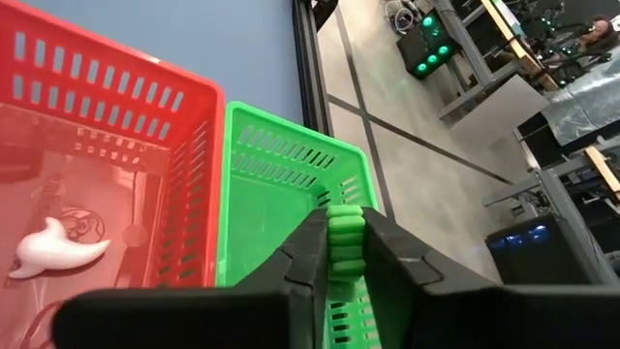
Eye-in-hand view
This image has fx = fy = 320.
**Which way should I slide the picture under the crop box to centre the white trinket at (53,252), right or left?
(1) left
(2) right**
2

**If a gripper meant to grasp the rightmost of the small green ridged trinket at (344,242) or the white trinket at (53,252) in the image slipped onto the other one, which did it end up grasping?
(1) the white trinket
(2) the small green ridged trinket**
1

